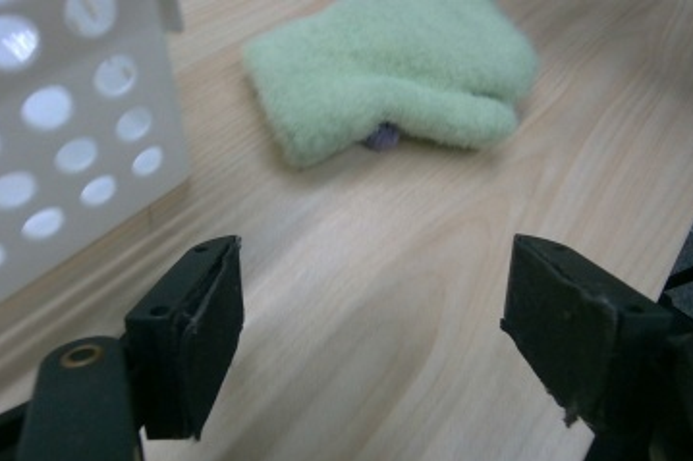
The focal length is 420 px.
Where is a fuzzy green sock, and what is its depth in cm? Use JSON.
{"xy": [419, 64], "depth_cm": 15.6}
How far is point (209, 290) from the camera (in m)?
0.077
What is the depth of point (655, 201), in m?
0.167
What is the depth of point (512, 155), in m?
0.169
